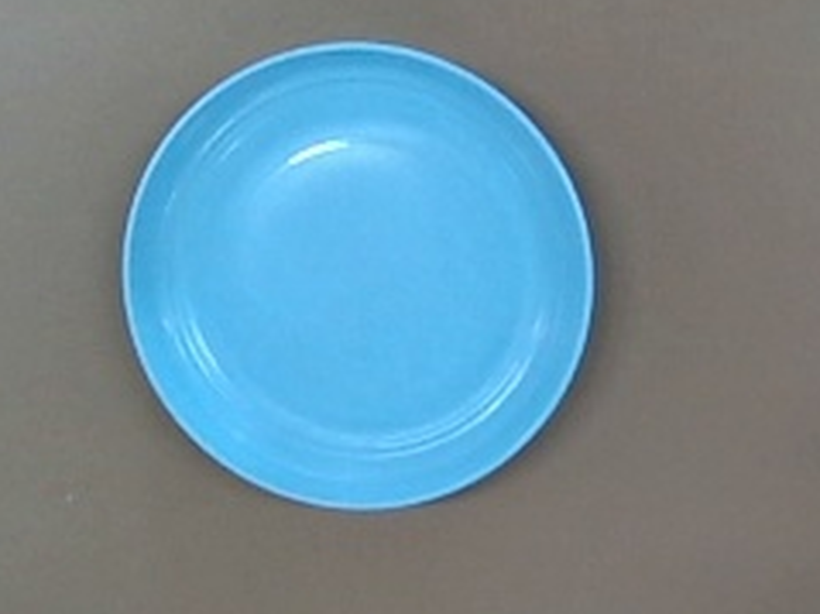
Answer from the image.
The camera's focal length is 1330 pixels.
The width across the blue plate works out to 7.8 inches.
